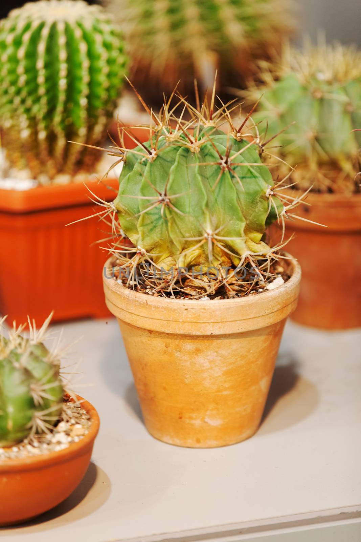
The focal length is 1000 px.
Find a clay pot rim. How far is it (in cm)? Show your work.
Position in the image: (207, 305)
Opposite edges: (113, 290), (298, 282)
Span in pixels = √((298 − 113)² + (290 − 282)²) = 185 px
Real span ≈ 8.3 cm
Distance = focal length × real span ÷ span in pixels = 1000 × 8.3 ÷ 185 = 44.9 cm
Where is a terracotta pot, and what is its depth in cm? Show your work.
Position in the image: (202, 359)
Opposite edges: (131, 366), (277, 351)
Span in pixels = √((277 − 131)² + (366 − 351)²) = 147 px
Real span ≈ 6.8 cm
Distance = focal length × real span ÷ span in pixels = 1000 × 6.8 ÷ 147 = 46.3 cm
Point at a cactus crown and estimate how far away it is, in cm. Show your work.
Position in the image: (198, 199)
Opposite edges: (190, 292), (214, 89)
Span in pixels = √((214 − 190)² + (292 − 89)²) = 204 px
Real span ≈ 9.2 cm
Distance = focal length × real span ÷ span in pixels = 1000 × 9.2 ÷ 204 = 45.1 cm
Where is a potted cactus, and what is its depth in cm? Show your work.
Position in the image: (201, 277)
Opposite edges: (195, 109), (203, 445)
Span in pixels = √((203 − 195)² + (445 − 109)²) = 336 px
Real span ≈ 15.4 cm
Distance = focal length × real span ÷ span in pixels = 1000 × 15.4 ÷ 336 = 45.8 cm
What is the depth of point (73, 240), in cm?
60.7
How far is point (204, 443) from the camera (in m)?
0.48
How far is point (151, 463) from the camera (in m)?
0.47
